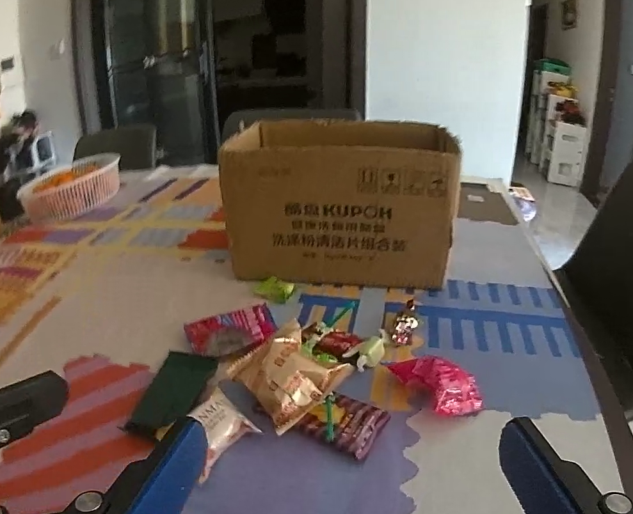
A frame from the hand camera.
The real-world distance between pixel [613, 157] and pixel [58, 220] is approximately 12 ft.
The estimated distance from pixel [386, 78] to pixel [618, 119] is 9 ft.
Measured from the camera, the closer of pixel [315, 140] and pixel [386, 78] is pixel [315, 140].
The depth of pixel [58, 220] is 2 ft.
The distance from pixel [226, 68] to pixel [244, 438] is 13 ft.
